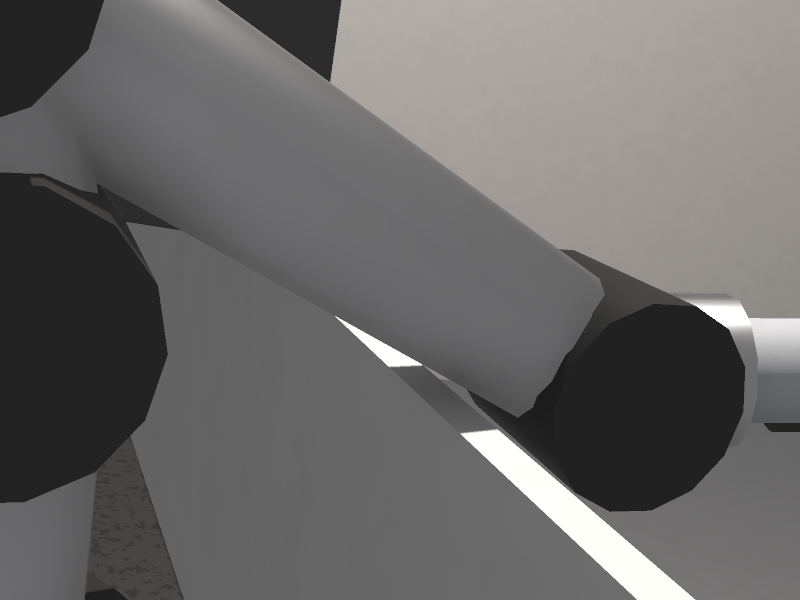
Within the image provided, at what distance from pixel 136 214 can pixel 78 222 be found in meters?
0.42

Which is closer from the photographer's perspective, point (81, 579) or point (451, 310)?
point (81, 579)

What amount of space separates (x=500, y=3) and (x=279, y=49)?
11.395 feet

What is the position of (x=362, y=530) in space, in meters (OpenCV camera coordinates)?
(-0.019, 0.116, 0.519)

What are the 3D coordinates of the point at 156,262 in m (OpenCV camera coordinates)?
(-0.265, -0.041, 1.124)

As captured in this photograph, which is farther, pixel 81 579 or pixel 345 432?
pixel 345 432

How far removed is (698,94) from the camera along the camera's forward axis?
390.5 cm

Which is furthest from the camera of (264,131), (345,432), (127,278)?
(345,432)

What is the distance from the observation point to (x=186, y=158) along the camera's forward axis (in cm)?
34.6

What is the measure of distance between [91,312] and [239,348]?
0.46m

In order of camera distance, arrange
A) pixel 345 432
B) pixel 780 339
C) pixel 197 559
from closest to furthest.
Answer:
pixel 780 339, pixel 345 432, pixel 197 559

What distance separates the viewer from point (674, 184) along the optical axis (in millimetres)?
3981

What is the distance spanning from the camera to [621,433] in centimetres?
46.9

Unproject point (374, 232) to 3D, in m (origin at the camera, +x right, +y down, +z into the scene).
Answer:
(-0.010, -0.025, 0.388)

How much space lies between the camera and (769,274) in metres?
4.15

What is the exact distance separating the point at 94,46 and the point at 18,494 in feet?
0.46

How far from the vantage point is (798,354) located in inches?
19.88

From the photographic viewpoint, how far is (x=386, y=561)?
488mm

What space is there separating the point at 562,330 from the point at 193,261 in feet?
1.83

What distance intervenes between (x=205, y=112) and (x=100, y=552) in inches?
11.27

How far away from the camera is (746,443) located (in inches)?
151.28

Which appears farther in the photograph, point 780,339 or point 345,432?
point 345,432

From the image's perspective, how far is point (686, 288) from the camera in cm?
410.4
